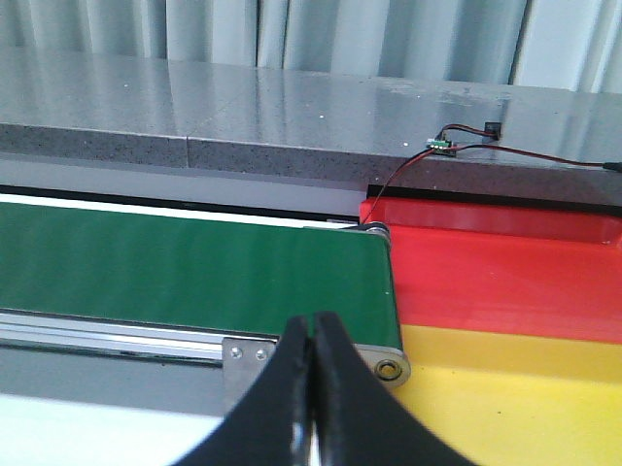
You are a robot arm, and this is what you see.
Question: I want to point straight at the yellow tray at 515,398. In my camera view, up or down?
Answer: That's a move down.

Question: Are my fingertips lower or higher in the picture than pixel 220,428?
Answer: In the picture, the fingertips appear higher than pixel 220,428.

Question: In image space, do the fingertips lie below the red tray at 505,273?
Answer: Yes.

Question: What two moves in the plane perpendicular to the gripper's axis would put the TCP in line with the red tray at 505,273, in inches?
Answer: Move the gripper 8.0 in to the right and 6.2 in down.

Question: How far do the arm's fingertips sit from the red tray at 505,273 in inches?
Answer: I estimate 17.3 in.

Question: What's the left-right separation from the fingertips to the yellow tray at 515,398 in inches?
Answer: Best guess: 5.7 in to the right.

